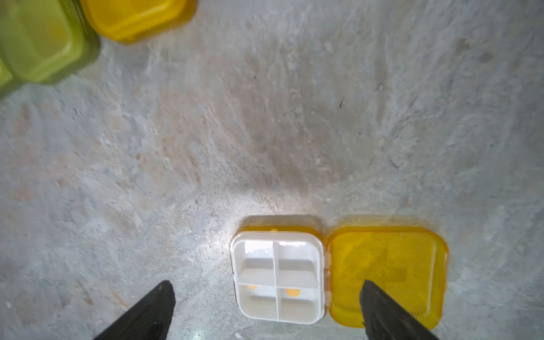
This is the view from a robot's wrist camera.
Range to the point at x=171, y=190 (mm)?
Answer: around 161 mm
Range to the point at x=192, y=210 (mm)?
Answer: around 161 mm
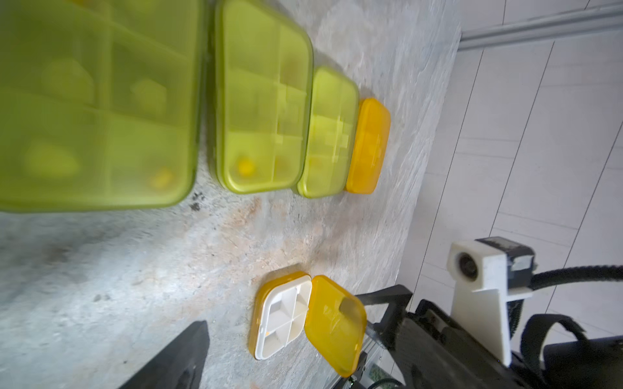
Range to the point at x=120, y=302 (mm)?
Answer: around 110 mm
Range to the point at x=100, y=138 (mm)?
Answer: around 76 mm
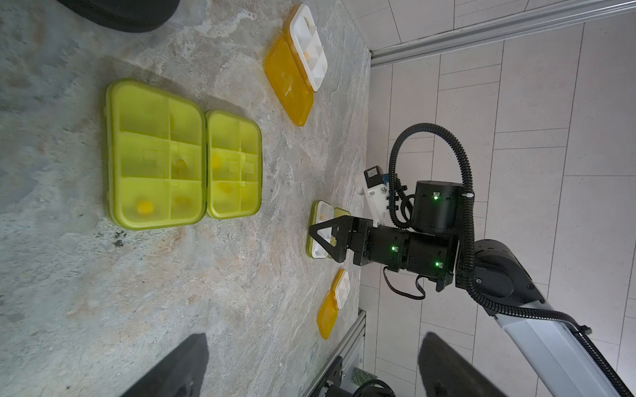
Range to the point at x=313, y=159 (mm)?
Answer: around 393 mm
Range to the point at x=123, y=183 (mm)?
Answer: around 150 mm
